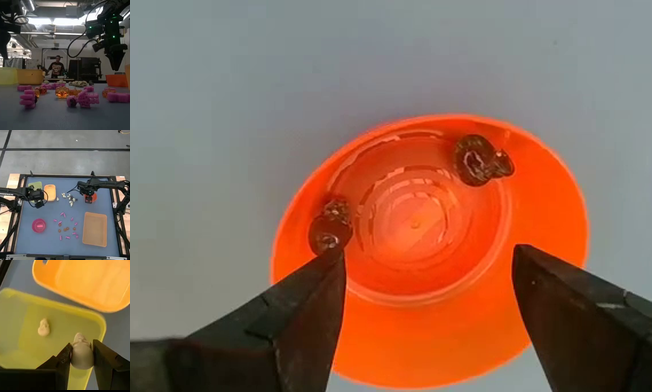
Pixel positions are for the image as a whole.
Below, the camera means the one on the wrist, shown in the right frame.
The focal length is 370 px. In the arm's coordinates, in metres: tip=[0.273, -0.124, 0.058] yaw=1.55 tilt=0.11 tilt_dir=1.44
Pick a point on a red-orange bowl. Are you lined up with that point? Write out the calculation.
Red-orange bowl: pixel (428, 247)
Spot straight below the gripper: (401, 196)
Offset right in the picture ≈ 0.014 m
Offset up in the picture ≈ -0.028 m
Picture right, in the arm's axes = (cos(yaw), sin(yaw)) = (cos(1.55), sin(1.55)) = (0.021, 1.000)
Picture up, in the arm's axes = (-sin(yaw), cos(yaw)) = (-1.000, 0.021)
Move = offset right × picture right + offset up × picture up = 0.014 × (0.021, 1.000) + (-0.028) × (-1.000, 0.021) = (0.028, 0.013) m
Target = tip + move = (0.273, -0.124) + (0.028, 0.013) = (0.301, -0.111) m
Length of the move = √(0.028² + 0.013²) = 0.031 m
Lined up (within 0.02 m)? 0.031 ≥ 0.02, so no
